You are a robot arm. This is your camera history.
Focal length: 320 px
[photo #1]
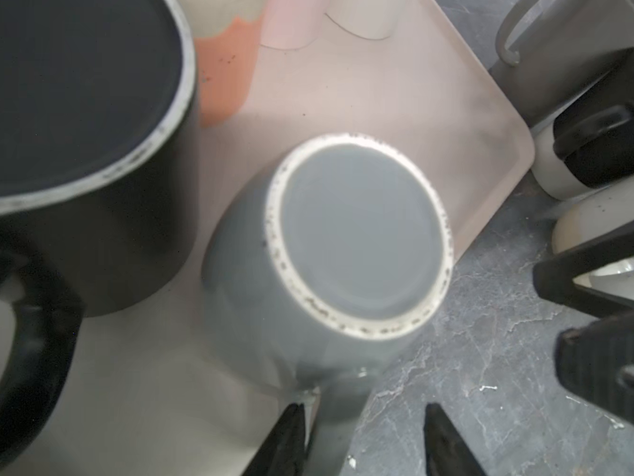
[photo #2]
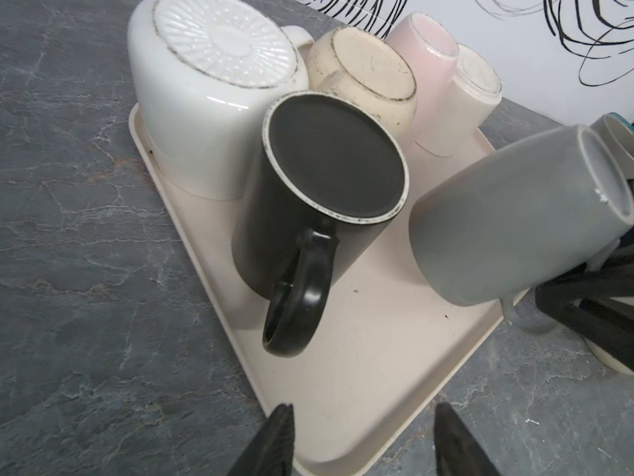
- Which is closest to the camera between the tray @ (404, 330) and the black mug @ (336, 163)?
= black mug
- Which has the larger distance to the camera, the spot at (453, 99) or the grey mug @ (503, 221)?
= spot at (453, 99)
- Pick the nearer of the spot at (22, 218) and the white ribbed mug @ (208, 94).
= white ribbed mug @ (208, 94)
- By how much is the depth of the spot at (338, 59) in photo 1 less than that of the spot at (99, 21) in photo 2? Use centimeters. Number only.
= 4.1
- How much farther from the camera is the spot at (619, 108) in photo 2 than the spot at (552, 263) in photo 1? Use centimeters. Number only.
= 44.6
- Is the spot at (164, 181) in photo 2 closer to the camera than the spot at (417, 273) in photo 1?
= no
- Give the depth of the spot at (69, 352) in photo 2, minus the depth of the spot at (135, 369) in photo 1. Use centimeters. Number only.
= 2.9
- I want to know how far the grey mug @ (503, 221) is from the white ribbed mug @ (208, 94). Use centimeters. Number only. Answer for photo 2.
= 15.9
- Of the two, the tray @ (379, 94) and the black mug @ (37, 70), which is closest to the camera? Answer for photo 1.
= black mug
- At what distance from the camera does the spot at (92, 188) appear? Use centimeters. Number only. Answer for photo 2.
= 21.5
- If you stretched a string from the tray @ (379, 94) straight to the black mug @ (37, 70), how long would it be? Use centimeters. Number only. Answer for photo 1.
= 21.1
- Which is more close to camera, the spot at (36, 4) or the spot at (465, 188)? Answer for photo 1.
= spot at (36, 4)
